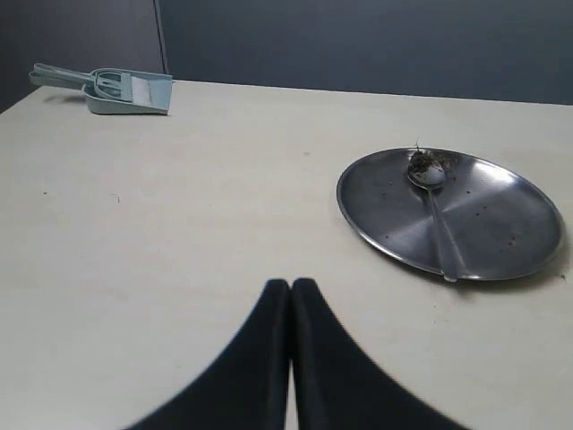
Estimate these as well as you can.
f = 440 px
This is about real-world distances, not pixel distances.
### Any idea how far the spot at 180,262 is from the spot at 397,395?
About 12.4 inches

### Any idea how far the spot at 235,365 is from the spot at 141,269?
About 11.9 inches

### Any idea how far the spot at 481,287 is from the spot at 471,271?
About 0.6 inches

